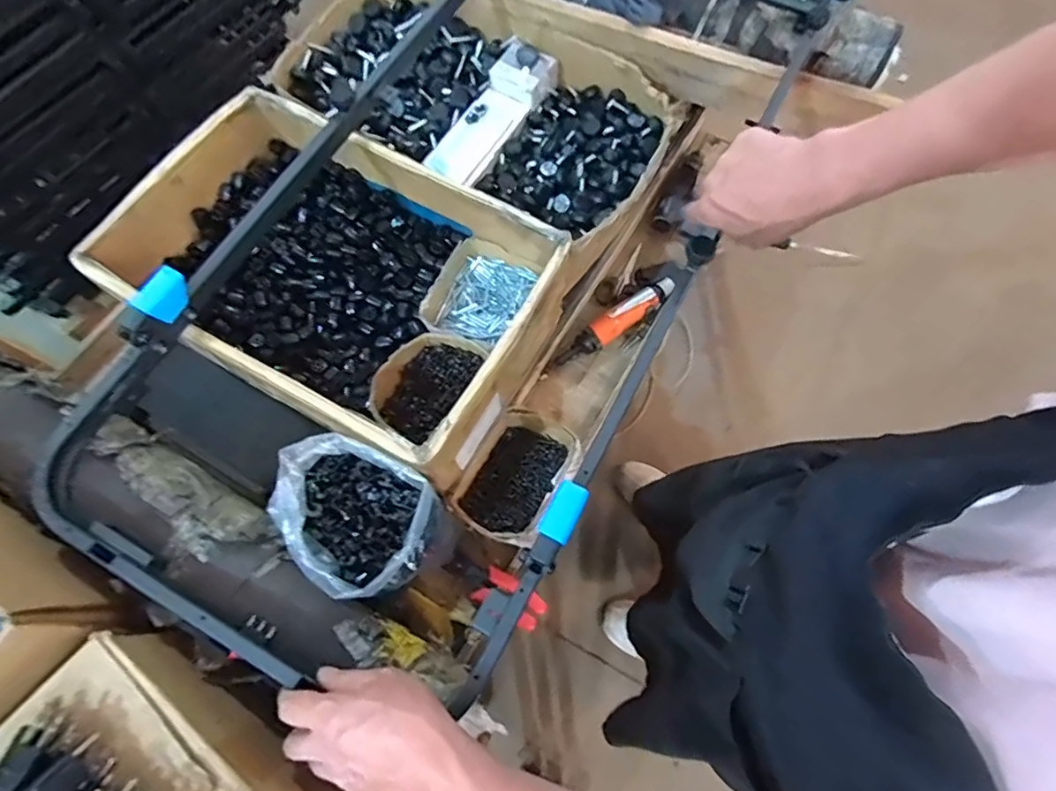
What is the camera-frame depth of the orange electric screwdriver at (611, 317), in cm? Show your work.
Edges: (549, 367), (674, 281)
Physical size parallel to the image plane ≈ 23.3 cm
Size in the image = √((674 - 549)² + (367 - 281)²) = 152 px
Focal length ≈ 550 px
Distance from the camera = focal length · physical size / size in the image = 550 · 23.3 / 152 = 84.3 cm
